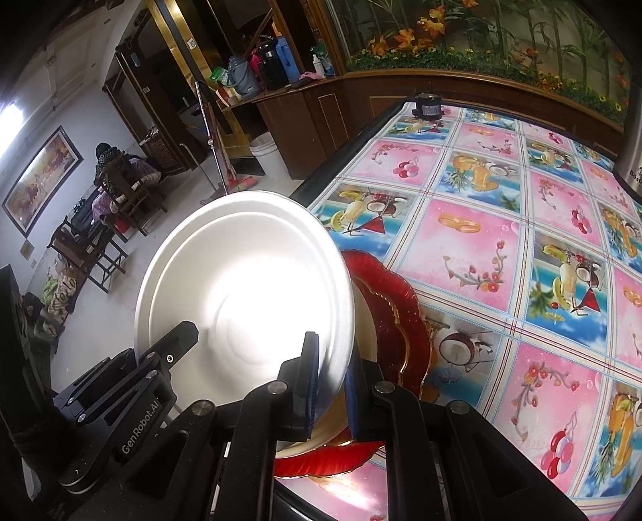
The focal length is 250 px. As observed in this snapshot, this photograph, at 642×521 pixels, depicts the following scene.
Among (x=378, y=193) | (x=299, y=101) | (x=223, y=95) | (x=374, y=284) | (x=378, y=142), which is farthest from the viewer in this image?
(x=223, y=95)

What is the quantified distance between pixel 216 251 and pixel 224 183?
1962 mm

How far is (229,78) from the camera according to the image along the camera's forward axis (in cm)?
117.9

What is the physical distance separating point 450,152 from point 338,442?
0.44m

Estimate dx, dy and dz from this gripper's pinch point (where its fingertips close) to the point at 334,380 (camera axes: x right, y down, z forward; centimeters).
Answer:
(0.2, 0.6, -3.5)

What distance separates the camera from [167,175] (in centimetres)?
328.9

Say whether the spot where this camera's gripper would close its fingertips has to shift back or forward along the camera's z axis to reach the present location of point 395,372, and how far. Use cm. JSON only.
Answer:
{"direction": "forward", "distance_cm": 4.1}

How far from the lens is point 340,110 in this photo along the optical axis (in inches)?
48.97

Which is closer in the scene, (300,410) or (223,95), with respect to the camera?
(300,410)

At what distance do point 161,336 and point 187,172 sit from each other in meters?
3.85

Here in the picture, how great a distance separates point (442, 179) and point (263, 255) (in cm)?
28.8

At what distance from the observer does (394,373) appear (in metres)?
0.17

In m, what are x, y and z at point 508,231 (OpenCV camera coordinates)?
(0.216, -0.053, 0.234)

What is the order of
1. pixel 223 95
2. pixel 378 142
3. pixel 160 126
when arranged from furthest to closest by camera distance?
pixel 160 126
pixel 223 95
pixel 378 142

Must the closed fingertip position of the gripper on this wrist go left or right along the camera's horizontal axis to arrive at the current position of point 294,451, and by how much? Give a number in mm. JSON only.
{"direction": "left", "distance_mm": 20}

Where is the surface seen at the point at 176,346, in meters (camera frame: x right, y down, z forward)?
(-0.094, 0.044, 0.128)

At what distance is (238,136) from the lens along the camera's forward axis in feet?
5.95

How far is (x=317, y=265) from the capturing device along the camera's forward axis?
13.4 cm

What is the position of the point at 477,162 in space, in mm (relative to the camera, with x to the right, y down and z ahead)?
(243, -186, 317)

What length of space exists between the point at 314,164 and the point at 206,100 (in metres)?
1.17

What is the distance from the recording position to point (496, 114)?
1.291 ft

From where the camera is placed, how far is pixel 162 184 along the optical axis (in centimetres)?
323.0

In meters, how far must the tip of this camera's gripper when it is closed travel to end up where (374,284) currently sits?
0.10

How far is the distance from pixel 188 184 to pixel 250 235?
3.28 meters

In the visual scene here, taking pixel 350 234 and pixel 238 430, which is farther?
pixel 350 234

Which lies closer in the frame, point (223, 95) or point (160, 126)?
point (223, 95)

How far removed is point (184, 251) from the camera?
15.4cm
